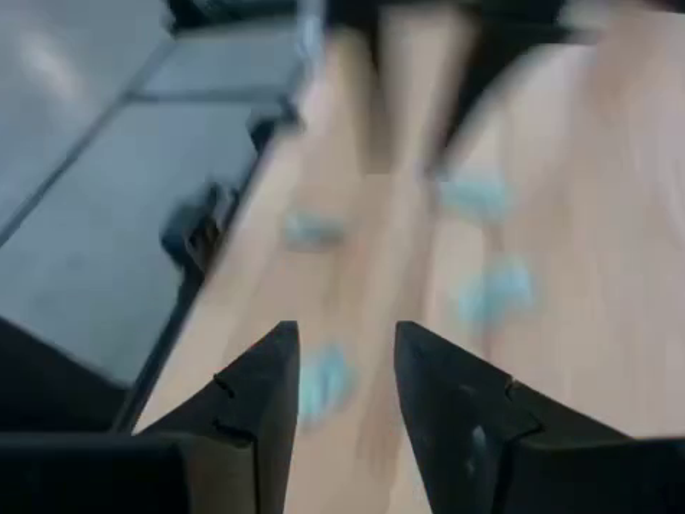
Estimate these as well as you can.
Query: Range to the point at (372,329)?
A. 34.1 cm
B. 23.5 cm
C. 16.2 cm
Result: A.
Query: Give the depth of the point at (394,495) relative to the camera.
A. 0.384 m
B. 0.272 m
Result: B.
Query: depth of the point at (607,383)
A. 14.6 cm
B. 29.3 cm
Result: B.
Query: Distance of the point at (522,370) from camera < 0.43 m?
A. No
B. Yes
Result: B.
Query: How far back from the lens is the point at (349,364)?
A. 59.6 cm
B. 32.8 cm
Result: B.
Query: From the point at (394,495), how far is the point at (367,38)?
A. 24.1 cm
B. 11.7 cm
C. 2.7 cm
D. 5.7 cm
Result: A.
